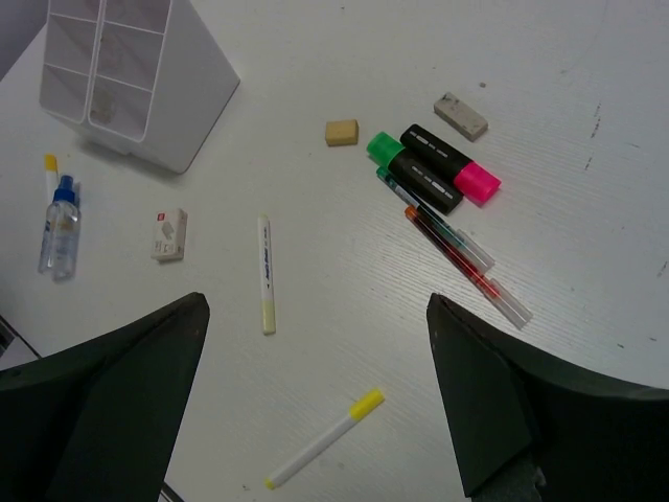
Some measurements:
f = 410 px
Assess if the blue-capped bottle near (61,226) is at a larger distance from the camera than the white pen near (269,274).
yes
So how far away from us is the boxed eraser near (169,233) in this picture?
The camera is 17.3 inches from the boxed eraser near (169,233).
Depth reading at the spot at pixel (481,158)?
15.0 inches, roughly.
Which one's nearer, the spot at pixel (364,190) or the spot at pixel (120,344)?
The spot at pixel (120,344) is in front.
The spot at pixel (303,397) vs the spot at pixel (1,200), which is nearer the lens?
The spot at pixel (303,397) sits closer.
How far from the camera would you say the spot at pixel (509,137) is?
Approximately 15.0 inches.
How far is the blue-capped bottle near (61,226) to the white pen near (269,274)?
I get 12.0 inches.
